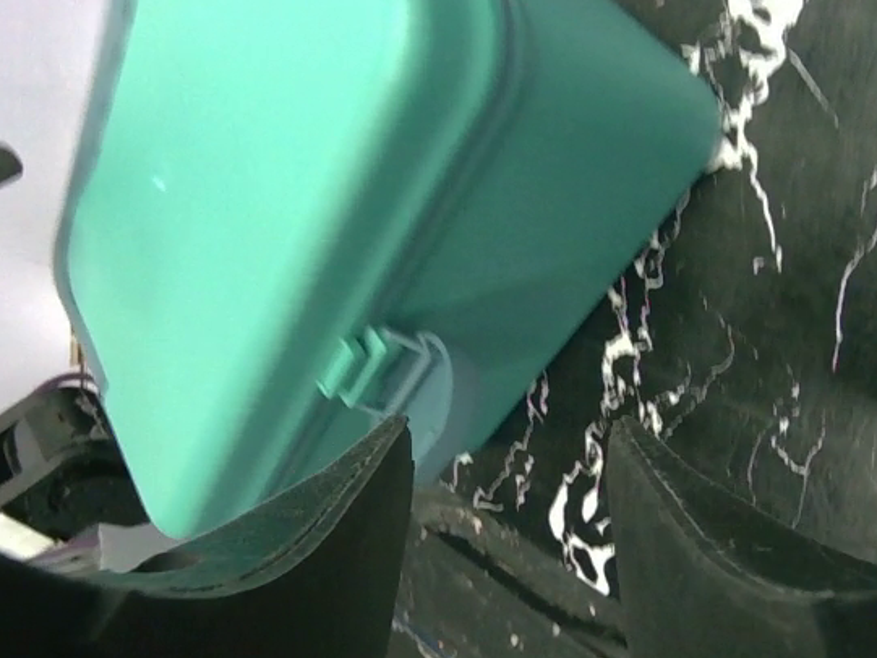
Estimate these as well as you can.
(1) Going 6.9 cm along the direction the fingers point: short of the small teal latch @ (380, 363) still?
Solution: no
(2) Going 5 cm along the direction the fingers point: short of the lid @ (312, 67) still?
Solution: yes
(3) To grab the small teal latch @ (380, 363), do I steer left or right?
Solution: left
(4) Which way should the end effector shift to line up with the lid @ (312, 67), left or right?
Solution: left
